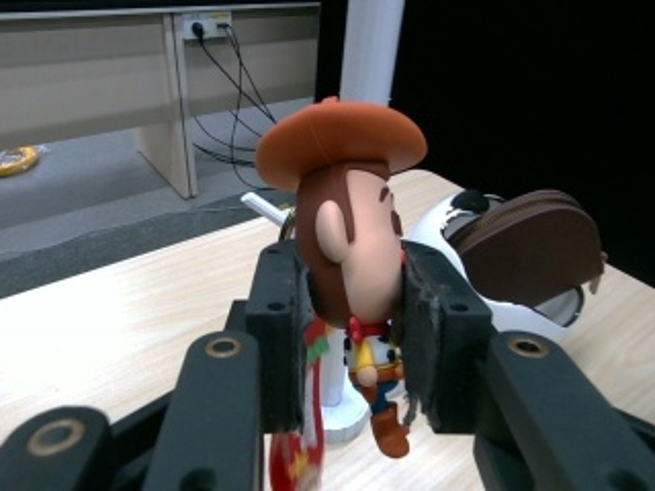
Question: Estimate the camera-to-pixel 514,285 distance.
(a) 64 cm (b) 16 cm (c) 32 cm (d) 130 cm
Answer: (c)

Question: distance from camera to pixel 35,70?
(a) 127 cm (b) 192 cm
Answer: (a)

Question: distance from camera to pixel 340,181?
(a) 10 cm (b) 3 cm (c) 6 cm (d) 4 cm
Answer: (a)

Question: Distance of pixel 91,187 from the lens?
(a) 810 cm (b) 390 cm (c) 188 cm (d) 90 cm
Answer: (c)

